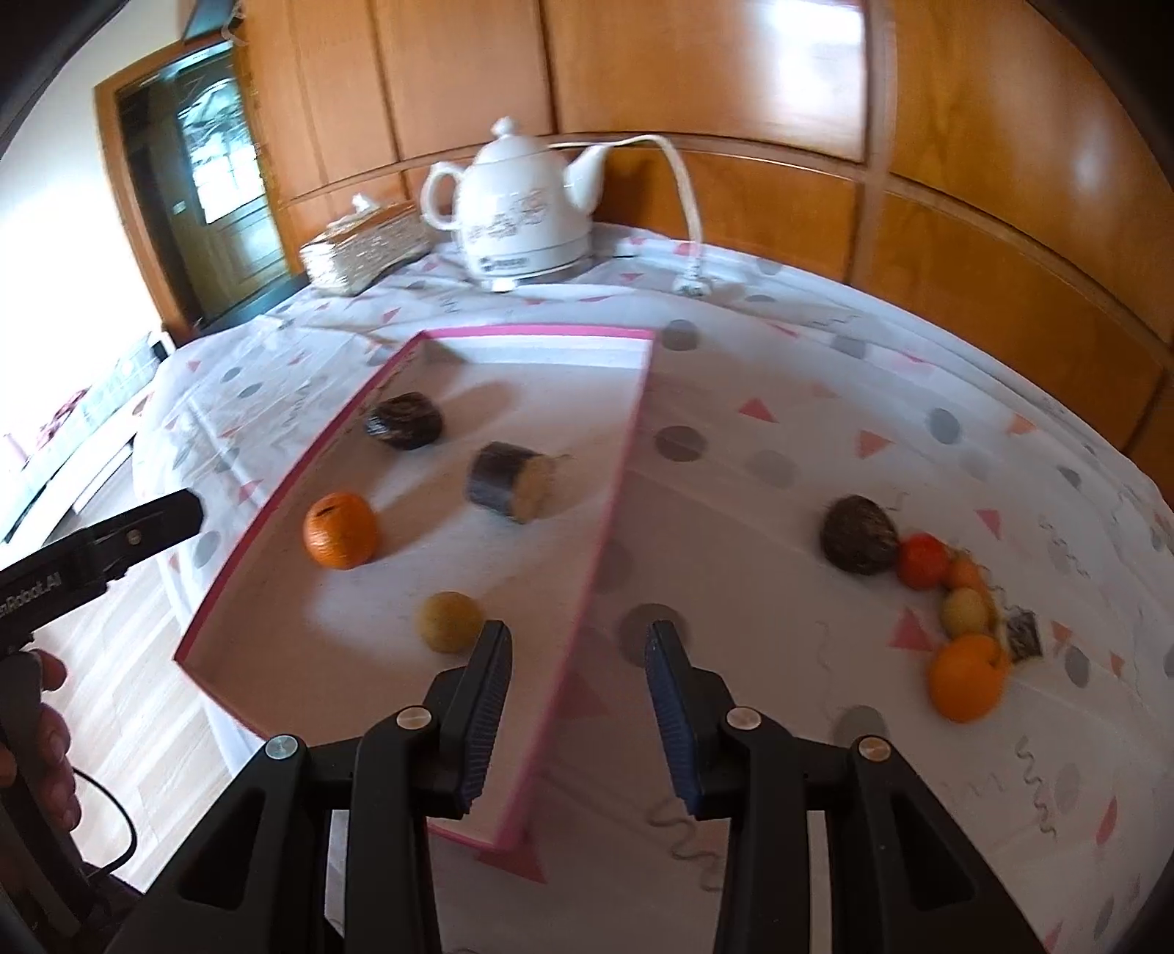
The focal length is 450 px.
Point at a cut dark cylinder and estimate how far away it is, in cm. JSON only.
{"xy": [512, 483], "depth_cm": 19.8}
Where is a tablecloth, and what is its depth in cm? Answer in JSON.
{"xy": [771, 470], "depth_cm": 23.9}
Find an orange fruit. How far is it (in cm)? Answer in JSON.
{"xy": [342, 530], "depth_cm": 19.2}
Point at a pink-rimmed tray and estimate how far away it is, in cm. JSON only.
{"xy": [557, 539], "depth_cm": 21.4}
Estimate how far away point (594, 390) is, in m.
0.290
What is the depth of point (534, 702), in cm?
16.3
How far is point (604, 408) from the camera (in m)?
0.276
